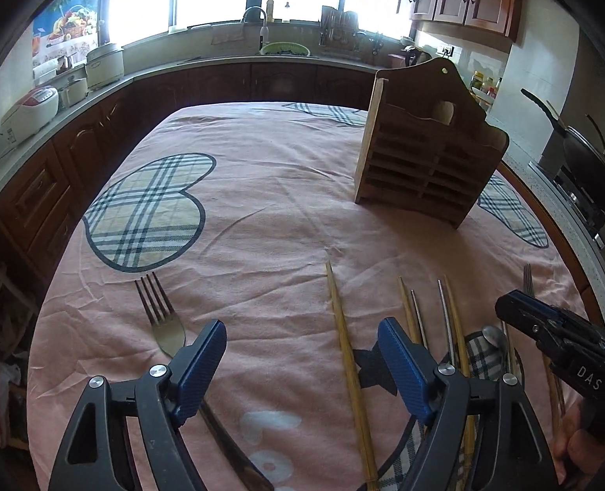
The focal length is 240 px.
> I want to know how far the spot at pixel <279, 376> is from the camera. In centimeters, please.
In this image, the depth of the spot at pixel <279, 376> is roughly 14 centimeters.
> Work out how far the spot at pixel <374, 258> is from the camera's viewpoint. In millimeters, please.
In camera coordinates, the spot at pixel <374, 258> has a depth of 218 millimeters.
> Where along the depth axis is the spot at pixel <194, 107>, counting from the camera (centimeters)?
The estimated depth of the spot at pixel <194, 107> from the camera is 49 centimeters.
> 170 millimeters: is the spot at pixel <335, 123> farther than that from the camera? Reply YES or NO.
YES
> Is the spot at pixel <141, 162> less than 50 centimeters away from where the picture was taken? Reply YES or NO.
YES
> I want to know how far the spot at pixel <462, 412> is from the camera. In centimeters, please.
The distance between the lens and the spot at pixel <462, 412> is 5 centimeters.
